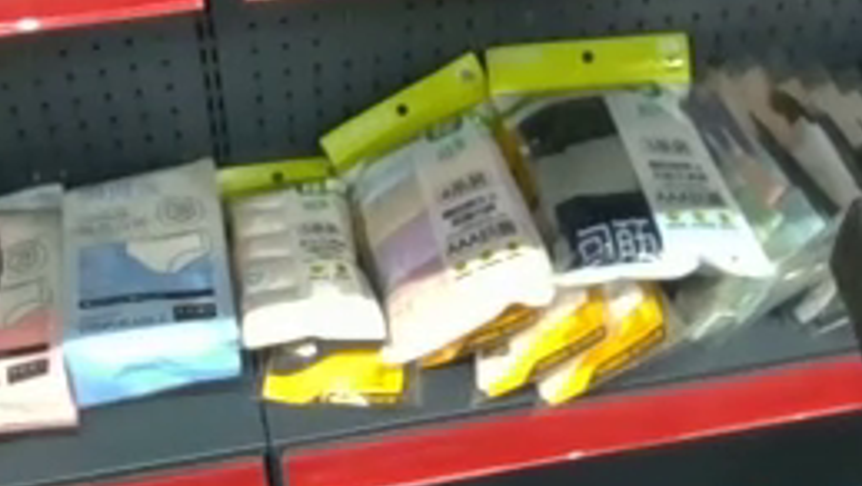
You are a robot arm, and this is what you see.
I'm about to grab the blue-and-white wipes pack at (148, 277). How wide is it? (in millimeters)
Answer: 110
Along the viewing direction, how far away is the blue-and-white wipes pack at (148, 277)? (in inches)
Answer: 31.5
